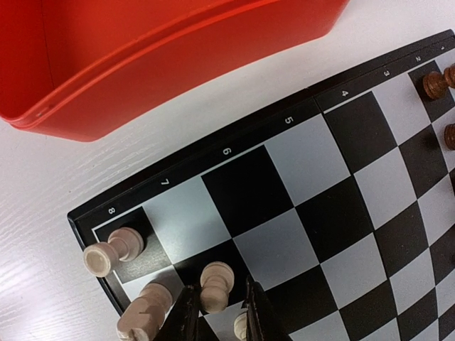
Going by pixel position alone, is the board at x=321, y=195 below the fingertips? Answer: no
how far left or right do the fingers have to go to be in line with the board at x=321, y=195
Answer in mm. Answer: right 47 mm
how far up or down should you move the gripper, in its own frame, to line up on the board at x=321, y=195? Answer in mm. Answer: up 31 mm
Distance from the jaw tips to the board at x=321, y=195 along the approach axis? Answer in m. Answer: around 0.029 m
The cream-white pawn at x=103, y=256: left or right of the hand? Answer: left
